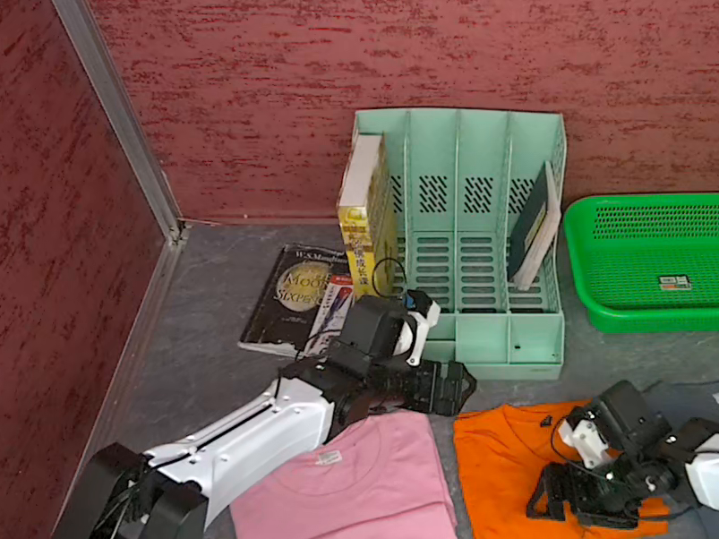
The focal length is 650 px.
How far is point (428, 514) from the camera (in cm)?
85.9
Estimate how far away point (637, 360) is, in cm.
104.8
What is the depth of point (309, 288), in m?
1.110
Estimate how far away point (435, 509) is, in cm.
86.4
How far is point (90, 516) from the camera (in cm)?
45.2
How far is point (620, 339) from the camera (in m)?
1.069
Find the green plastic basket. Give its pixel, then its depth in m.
(637, 264), 1.171 m
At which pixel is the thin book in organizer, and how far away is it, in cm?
(535, 233), 103.1 cm
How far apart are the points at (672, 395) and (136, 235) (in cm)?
94.9
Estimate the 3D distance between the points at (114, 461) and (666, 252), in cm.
97.0
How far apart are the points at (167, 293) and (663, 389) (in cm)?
85.3
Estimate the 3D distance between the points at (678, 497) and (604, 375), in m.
0.387
